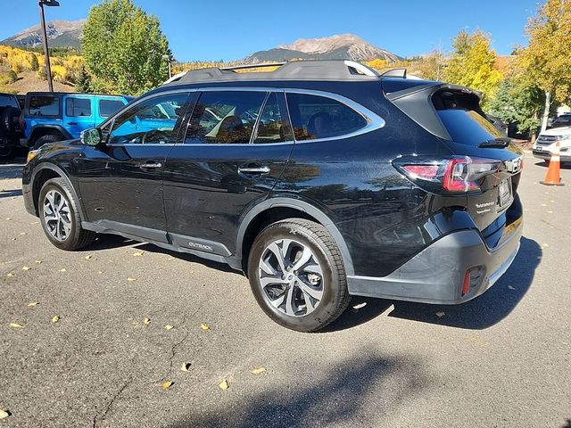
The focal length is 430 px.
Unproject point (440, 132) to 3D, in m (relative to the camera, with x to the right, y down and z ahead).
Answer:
(0.94, -0.49, 2.62)

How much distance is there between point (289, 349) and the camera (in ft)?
9.43

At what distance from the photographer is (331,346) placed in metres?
2.92

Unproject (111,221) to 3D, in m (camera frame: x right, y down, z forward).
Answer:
(-1.70, 0.07, 4.20)

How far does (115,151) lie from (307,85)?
2.02 m

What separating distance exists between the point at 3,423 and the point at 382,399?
6.41 feet

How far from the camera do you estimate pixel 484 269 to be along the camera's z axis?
106 inches

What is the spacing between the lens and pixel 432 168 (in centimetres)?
249

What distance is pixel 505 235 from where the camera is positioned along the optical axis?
307 centimetres

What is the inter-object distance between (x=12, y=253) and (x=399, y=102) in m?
4.30

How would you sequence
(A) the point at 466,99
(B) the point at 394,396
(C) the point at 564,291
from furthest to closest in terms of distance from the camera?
(C) the point at 564,291
(A) the point at 466,99
(B) the point at 394,396

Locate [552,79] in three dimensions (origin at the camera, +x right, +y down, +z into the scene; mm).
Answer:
(11280, -5668, 18234)

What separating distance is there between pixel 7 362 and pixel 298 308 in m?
1.88

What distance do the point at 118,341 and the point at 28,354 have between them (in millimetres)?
541

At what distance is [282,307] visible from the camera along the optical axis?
316cm

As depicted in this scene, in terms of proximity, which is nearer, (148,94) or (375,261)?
(375,261)

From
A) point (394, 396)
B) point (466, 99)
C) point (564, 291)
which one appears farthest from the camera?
point (564, 291)

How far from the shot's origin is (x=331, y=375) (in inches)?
102

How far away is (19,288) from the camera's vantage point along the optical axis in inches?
148

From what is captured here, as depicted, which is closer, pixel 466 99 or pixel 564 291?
pixel 466 99

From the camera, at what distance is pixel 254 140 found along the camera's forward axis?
321cm

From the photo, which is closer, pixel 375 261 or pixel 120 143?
pixel 375 261

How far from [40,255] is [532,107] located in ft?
77.8
